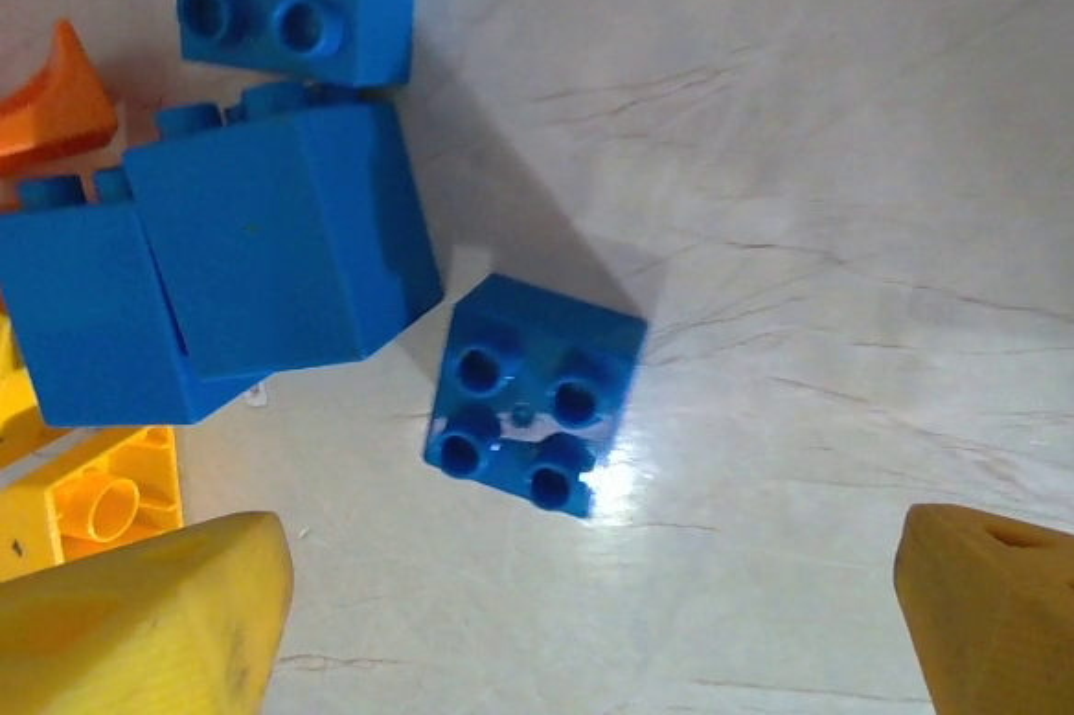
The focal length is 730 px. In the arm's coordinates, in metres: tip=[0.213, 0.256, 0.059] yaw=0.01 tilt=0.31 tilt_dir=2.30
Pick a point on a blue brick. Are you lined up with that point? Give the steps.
Blue brick: at (536, 418)
Going straight down, the gripper lands at: (640, 407)
Error right in the picture ≈ -0.015 m
Error up in the picture ≈ 0.005 m
Picture right, in the arm's axes = (cos(yaw), sin(yaw)) = (cos(0.01), sin(0.01)) = (1.000, 0.010)
Picture up, in the arm's axes = (-sin(yaw), cos(yaw)) = (-0.010, 1.000)
Move = error right * picture right + error up * picture up = -0.015 * (1.000, 0.010) + 0.005 * (-0.010, 1.000) = (-0.015, 0.005) m
Goal = tip + move = (0.213, 0.256) + (-0.015, 0.005) = (0.198, 0.261) m
Length of the move = sqrt((-0.015)^2 + 0.005^2) = 0.016 m
Lined up (within 0.02 m)? 0.016 < 0.02, so yes
